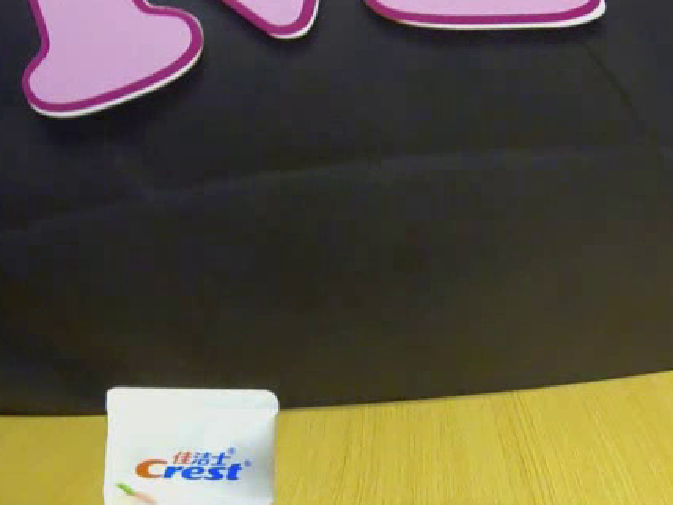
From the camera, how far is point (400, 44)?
278 millimeters
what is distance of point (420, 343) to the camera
394 millimeters
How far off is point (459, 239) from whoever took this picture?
344 millimeters
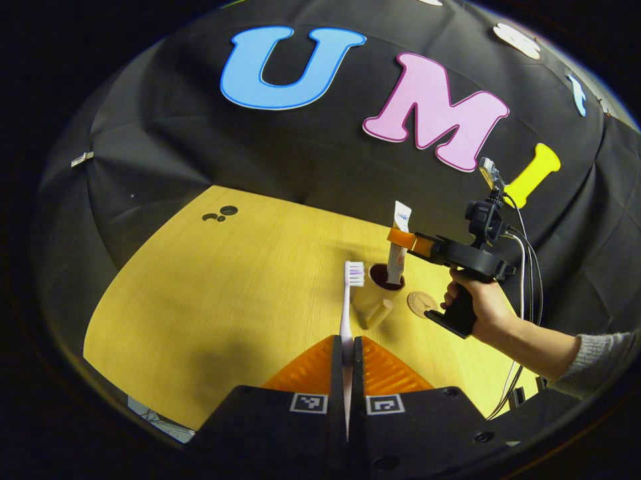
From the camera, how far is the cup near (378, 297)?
348 millimeters
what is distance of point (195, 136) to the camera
478 millimeters
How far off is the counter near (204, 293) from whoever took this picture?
353 millimeters
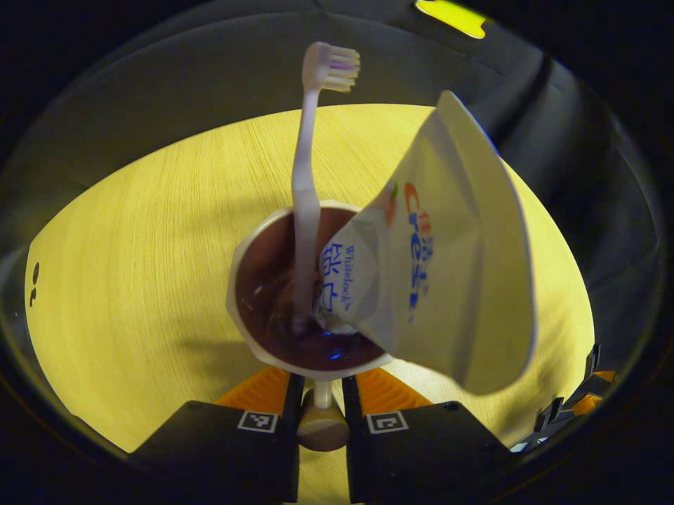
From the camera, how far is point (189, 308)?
166 millimeters
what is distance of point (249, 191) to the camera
225 millimeters
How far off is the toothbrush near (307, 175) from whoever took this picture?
92 millimeters
